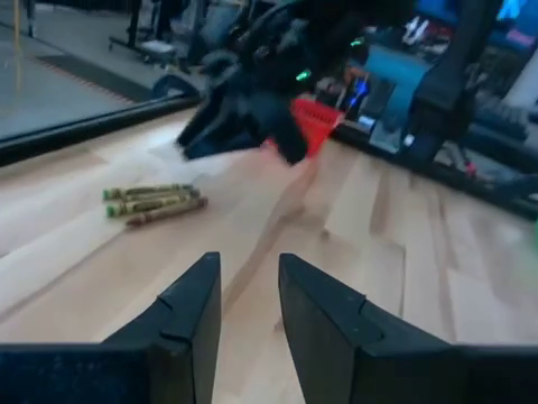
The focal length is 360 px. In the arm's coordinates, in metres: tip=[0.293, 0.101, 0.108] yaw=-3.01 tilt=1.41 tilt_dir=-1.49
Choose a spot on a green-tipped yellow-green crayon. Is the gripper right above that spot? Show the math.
Green-tipped yellow-green crayon: pixel (117, 192)
Spot straight below the gripper: below the picture
Gap right in the picture ≈ -0.077 m
Gap up in the picture ≈ 0.204 m
Picture right, in the arm's axes = (cos(yaw), sin(yaw)) = (cos(-3.01), sin(-3.01)) = (-0.991, -0.131)
Picture up, in the arm's axes = (-sin(yaw), cos(yaw)) = (0.131, -0.991)
Move = gap right · picture right + gap up · picture up = -0.077 · (-0.991, -0.131) + 0.204 · (0.131, -0.991) = (0.103, -0.192) m
Target = tip + move = (0.293, 0.101) + (0.103, -0.192) = (0.396, -0.091) m
Length of the move = √(0.103² + (-0.192)²) = 0.218 m
Lined up (within 0.02 m)? 0.218 ≥ 0.02, so no
